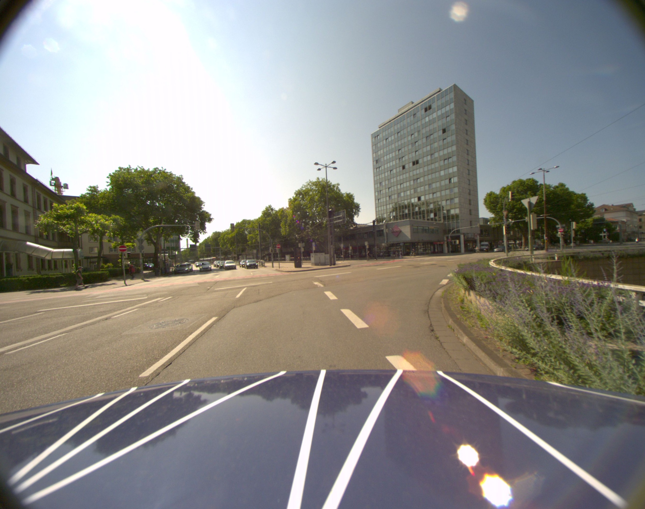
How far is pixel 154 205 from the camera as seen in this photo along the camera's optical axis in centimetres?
3739

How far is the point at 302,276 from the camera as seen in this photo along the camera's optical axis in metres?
17.4

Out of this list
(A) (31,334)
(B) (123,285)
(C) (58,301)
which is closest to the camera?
(A) (31,334)

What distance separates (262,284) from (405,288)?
8.23 meters

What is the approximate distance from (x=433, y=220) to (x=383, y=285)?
5524cm

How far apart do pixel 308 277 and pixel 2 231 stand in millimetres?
31451

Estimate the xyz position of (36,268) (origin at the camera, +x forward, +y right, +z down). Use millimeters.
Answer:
(28285, -35805, 1430)

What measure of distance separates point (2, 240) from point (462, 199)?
256ft

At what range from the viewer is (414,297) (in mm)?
8069

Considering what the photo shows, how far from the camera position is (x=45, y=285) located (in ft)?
62.8

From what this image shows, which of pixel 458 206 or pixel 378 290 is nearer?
pixel 378 290

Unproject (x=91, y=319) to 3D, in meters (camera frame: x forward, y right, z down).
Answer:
(7.19, -7.39, 1.98)

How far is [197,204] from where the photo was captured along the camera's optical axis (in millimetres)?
42532

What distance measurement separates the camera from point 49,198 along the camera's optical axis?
3320 cm

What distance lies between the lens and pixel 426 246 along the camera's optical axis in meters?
58.6

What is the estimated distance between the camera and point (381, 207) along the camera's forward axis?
3111 inches

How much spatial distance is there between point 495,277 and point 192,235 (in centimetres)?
5432

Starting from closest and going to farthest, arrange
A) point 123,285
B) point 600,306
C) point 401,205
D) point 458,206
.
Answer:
point 600,306
point 123,285
point 458,206
point 401,205

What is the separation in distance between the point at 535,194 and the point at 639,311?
8791 centimetres

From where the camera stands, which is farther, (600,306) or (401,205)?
(401,205)

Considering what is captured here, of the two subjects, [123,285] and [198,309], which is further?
[123,285]

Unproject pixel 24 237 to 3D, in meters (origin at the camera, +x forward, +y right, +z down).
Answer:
(25.91, -34.28, -2.19)

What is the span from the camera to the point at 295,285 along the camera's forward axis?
12.4 metres
